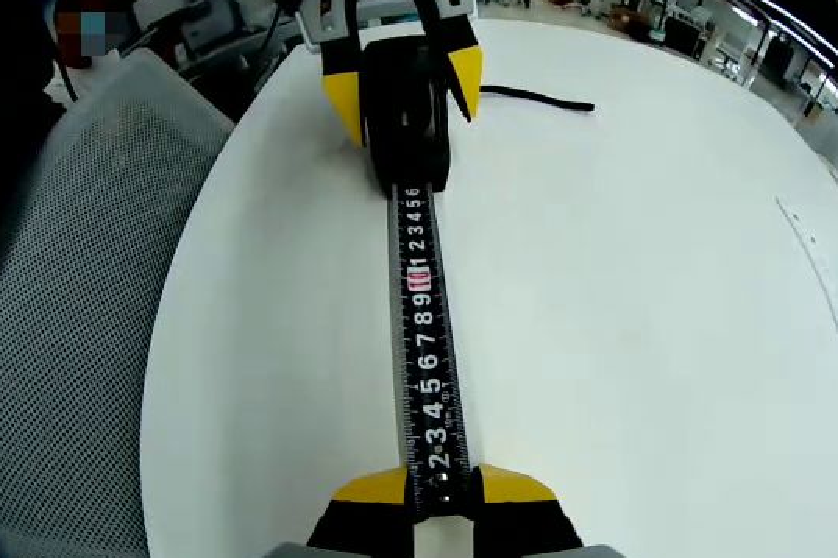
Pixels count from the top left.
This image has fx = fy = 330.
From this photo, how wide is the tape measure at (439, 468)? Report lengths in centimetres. 2.4 centimeters
